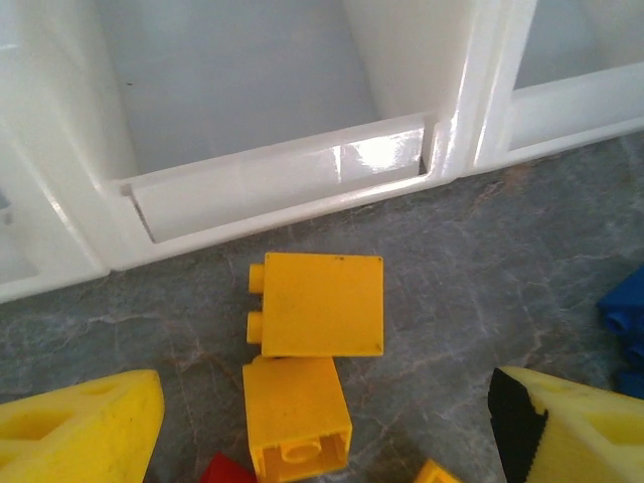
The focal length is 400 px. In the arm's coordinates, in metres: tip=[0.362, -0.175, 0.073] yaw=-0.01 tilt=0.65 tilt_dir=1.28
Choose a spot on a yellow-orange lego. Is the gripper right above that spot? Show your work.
Yellow-orange lego: at (298, 422)
Going straight down, the gripper lands at: (297, 364)
Error right in the picture ≈ -0.002 m
Error up in the picture ≈ -0.016 m
Picture right, in the arm's axes = (cos(yaw), sin(yaw)) = (cos(-0.01), sin(-0.01)) = (1.000, -0.010)
Picture up, in the arm's axes = (-sin(yaw), cos(yaw)) = (0.010, 1.000)
Move = error right × picture right + error up × picture up = -0.002 × (1.000, -0.010) + (-0.016) × (0.010, 1.000) = (-0.002, -0.016) m
Target = tip + move = (0.362, -0.175) + (-0.002, -0.016) = (0.360, -0.191) m
Length of the move = √((-0.002)² + (-0.016)²) = 0.016 m
Lined up (within 0.02 m)? 0.016 < 0.02, so yes
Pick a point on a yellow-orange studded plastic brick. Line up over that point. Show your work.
Yellow-orange studded plastic brick: at (323, 299)
Going straight down, the gripper lands at: (297, 364)
Error right in the picture ≈ 0.006 m
Error up in the picture ≈ 0.022 m
Picture right, in the arm's axes = (cos(yaw), sin(yaw)) = (cos(-0.01), sin(-0.01)) = (1.000, -0.010)
Picture up, in the arm's axes = (-sin(yaw), cos(yaw)) = (0.010, 1.000)
Move = error right × picture right + error up × picture up = 0.006 × (1.000, -0.010) + 0.022 × (0.010, 1.000) = (0.006, 0.022) m
Target = tip + move = (0.362, -0.175) + (0.006, 0.022) = (0.368, -0.153) m
Length of the move = √(0.006² + 0.022²) = 0.023 m
Lined up already (within 0.02 m)? 0.023 ≥ 0.02, so no
